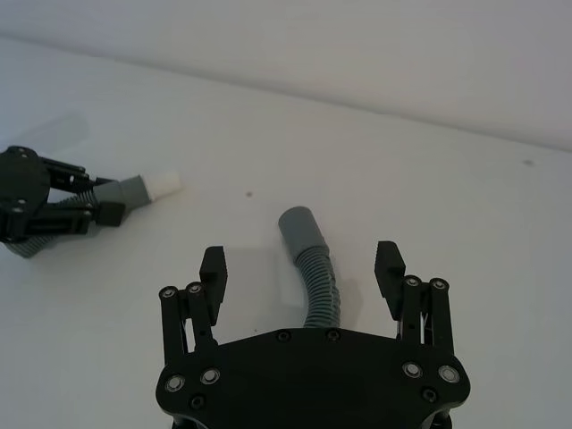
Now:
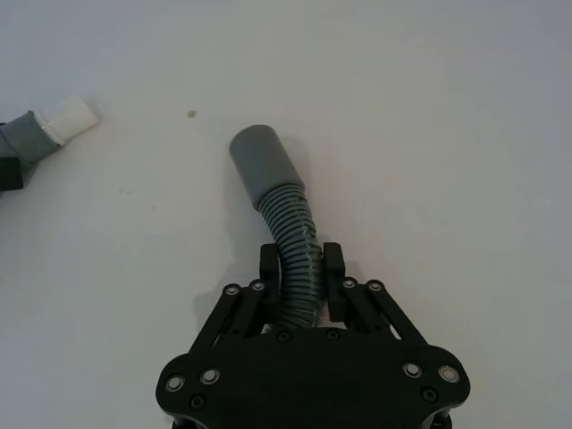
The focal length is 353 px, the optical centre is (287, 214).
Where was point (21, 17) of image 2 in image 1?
[133, 112]
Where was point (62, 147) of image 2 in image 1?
[151, 202]
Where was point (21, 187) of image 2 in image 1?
[117, 225]
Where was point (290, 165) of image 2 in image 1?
[322, 236]
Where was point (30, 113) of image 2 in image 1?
[139, 176]
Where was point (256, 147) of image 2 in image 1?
[299, 221]
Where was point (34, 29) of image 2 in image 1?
[141, 121]
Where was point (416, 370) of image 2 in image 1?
on the gripper
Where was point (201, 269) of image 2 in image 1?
[247, 301]
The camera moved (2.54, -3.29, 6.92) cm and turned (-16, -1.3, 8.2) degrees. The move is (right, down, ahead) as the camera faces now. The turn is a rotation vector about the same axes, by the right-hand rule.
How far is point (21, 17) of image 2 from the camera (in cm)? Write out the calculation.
Same point in image 1: (133, 112)
Lens distortion: small
With the camera's turn undone = (133, 112) rotated by (16, 1.3, -8.2) degrees = (102, 22)
Shift in x = 102 − 21 = 81 px
Pixels from centre = 102 − 287 = -185 px
Depth = (focal length × move right − pixels from centre × move ahead) ÷ shift = (353 × 2.54 − (-185) × 6.92) ÷ 81 = (896.62 − (-1280.2)) ÷ 81 = 2176.82 ÷ 81 = 26.9 cm
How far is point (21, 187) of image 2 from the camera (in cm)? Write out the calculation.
Same point in image 1: (117, 225)
Lens distortion: small
With the camera's turn undone = (117, 225) rotated by (16, 1.3, -8.2) degrees = (120, 150)
Shift in x = 120 − 21 = 99 px
Pixels from centre = 120 − 287 = -167 px
Depth = (focal length × move right − pixels from centre × move ahead) ÷ shift = (353 × 2.54 − (-167) × 6.92) ÷ 99 = (896.62 − (-1155.64)) ÷ 99 = 2052.26 ÷ 99 = 20.7 cm
